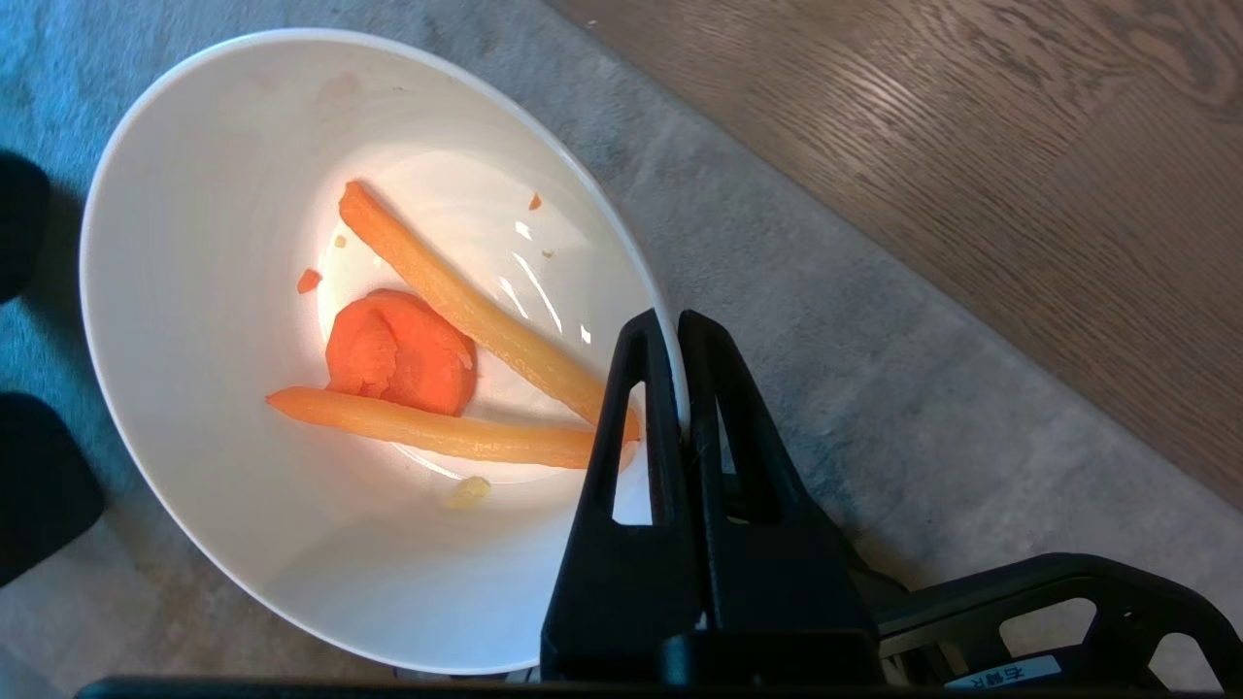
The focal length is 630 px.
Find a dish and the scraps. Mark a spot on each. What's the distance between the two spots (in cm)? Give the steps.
Dish: pixel (224, 244), depth ≈ 13.7 cm
Scraps: pixel (397, 355), depth ≈ 15.0 cm
Difference across the image ≈ 4.2 cm
Depth difference = 15.0 − 13.7 = 1.3 cm
Distance = √(difference across the image² + depth difference²) = √(4.2² + 1.3²) = 4.4 cm
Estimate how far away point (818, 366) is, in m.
0.734
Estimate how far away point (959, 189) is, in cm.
66.4
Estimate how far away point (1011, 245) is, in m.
0.666
